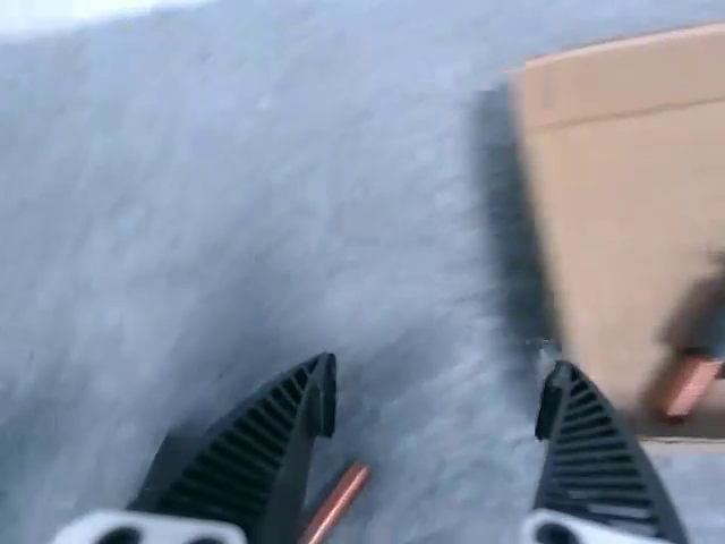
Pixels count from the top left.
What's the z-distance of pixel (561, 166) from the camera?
roughly 22.8 cm
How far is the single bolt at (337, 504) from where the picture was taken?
roughly 18.2 cm
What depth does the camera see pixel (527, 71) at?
roughly 20.8 cm
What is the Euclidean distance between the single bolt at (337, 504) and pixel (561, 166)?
roughly 16.8 cm
